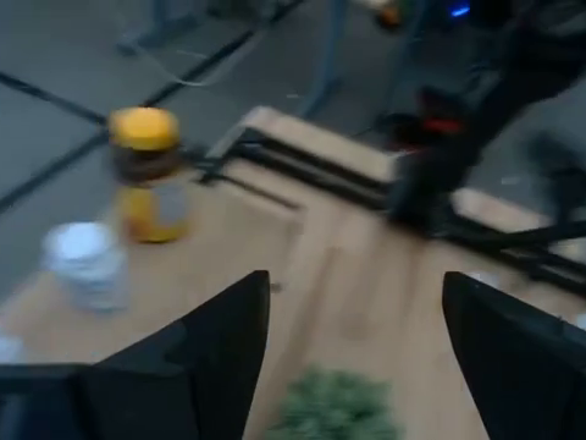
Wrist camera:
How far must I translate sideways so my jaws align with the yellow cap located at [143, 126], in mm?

174 left

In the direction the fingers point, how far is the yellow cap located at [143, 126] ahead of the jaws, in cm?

26.3

